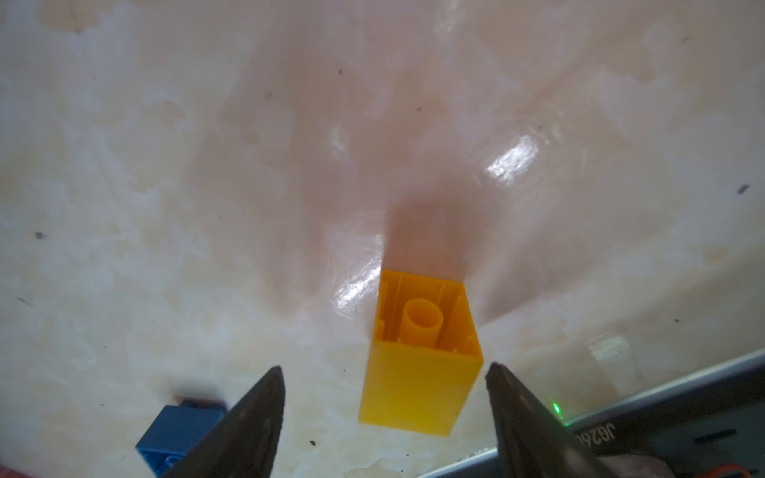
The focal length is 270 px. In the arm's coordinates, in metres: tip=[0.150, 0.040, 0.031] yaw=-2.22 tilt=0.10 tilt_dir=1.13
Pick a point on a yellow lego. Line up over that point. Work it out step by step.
Yellow lego: pixel (417, 388)
Going straight down, the gripper lands at: (383, 382)
Error right in the image ≈ 0.011 m
Error up in the image ≈ 0.011 m, after correcting for the viewing angle (in raw pixels, the point is below the landing spot)
Image right, in the arm's axes = (cos(yaw), sin(yaw)) = (cos(-2.22), sin(-2.22)) = (-0.605, -0.797)
Image up, in the arm's axes = (-sin(yaw), cos(yaw)) = (0.797, -0.605)
Move = error right × image right + error up × image up = 0.011 × (-0.605, -0.797) + 0.011 × (0.797, -0.605) = (0.002, -0.015) m
Goal = tip + move = (0.150, 0.040) + (0.002, -0.015) = (0.152, 0.025) m
Length of the move = √(0.002² + (-0.015)²) = 0.015 m
Lined up before the move (within 0.02 m)? 0.015 < 0.02, so yes
